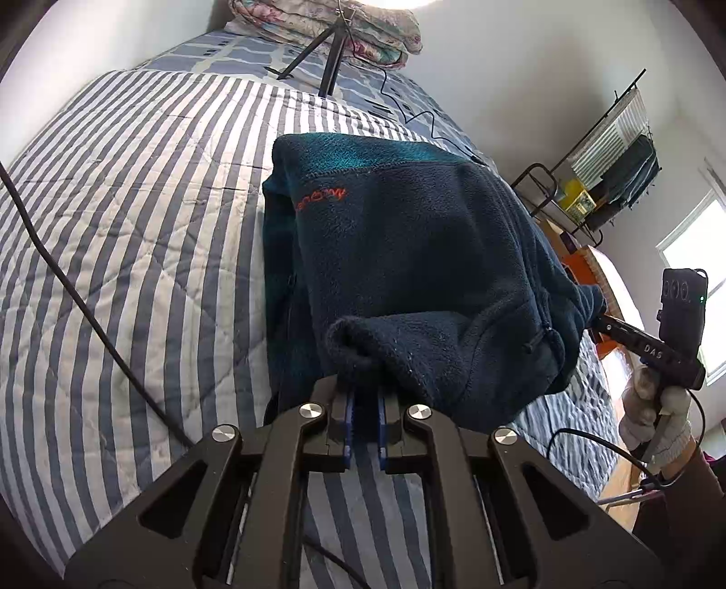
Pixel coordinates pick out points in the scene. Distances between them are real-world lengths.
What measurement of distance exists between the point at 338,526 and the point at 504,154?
240.2 cm

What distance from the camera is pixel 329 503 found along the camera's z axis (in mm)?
129

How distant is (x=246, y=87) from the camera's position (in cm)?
34.2

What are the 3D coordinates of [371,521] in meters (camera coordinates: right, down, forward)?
(0.005, 0.150, 0.133)

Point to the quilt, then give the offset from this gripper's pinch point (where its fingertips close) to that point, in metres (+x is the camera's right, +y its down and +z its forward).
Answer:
(135, 236), offset (-0.162, -0.071, 0.019)

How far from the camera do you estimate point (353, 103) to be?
52.4 cm

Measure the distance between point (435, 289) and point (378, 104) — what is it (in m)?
0.65

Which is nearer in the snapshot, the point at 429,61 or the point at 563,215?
the point at 429,61

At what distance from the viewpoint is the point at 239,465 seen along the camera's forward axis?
5.9 centimetres

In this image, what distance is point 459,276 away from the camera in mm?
137

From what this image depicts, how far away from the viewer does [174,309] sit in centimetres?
14.3

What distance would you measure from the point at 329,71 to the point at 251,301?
0.48m

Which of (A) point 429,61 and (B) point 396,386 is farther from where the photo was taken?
(A) point 429,61

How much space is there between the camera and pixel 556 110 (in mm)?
1459

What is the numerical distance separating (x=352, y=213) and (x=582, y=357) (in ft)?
1.60

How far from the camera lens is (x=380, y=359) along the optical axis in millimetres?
92

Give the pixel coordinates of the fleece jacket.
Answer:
[409, 254]

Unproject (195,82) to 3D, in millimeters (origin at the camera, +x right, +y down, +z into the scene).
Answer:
(-262, -317, 290)

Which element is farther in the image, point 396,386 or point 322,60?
point 322,60
